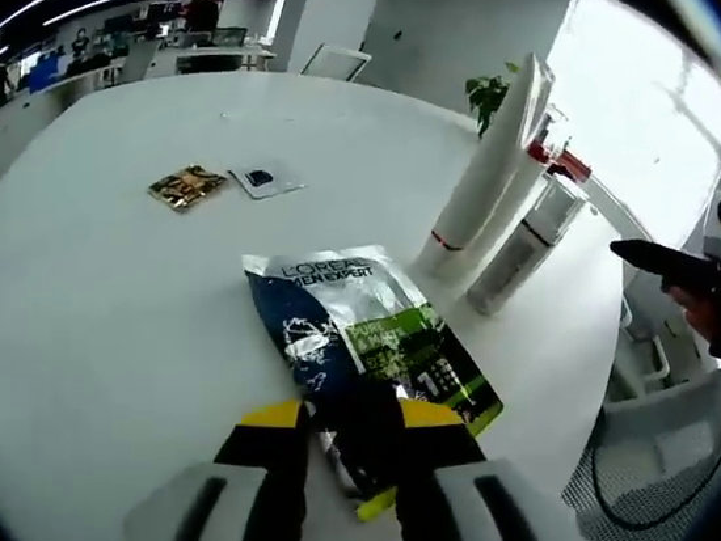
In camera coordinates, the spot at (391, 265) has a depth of 0.21 metres.
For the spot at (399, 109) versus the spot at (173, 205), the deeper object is the spot at (399, 109).
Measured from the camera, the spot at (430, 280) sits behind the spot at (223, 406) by 0.11 metres.
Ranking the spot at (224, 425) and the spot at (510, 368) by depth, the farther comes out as the spot at (510, 368).
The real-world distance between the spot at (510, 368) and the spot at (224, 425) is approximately 0.19 metres.
